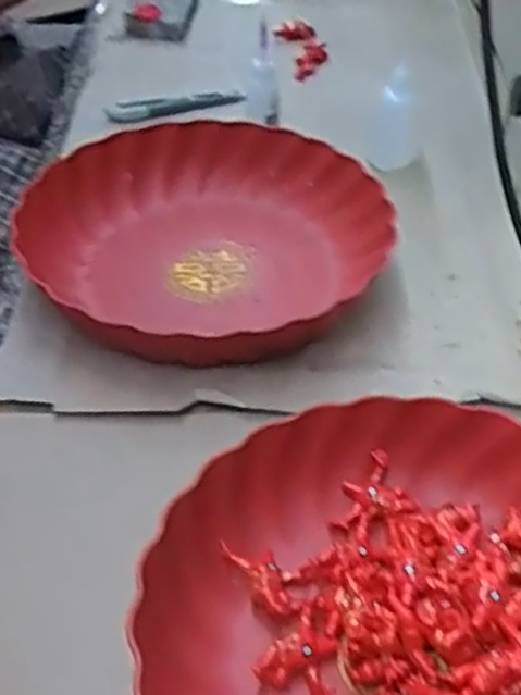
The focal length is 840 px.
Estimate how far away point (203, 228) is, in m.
0.532
